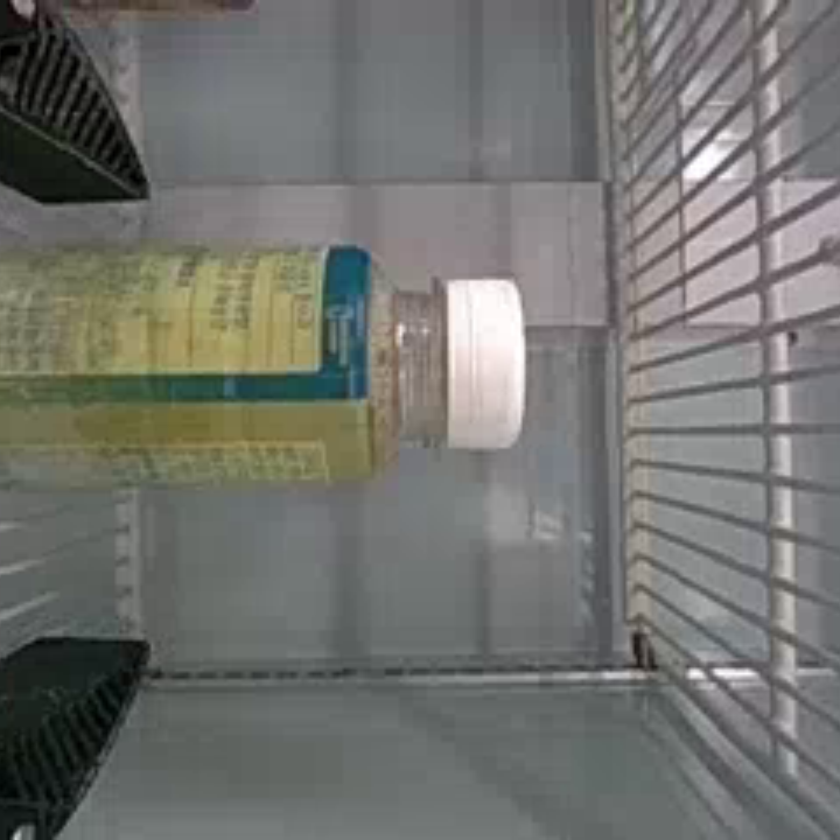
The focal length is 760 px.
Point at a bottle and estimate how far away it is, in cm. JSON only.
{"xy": [85, 365], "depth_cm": 15.2}
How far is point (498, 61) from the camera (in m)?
0.450
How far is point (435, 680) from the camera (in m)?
0.391
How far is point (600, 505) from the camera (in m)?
0.452
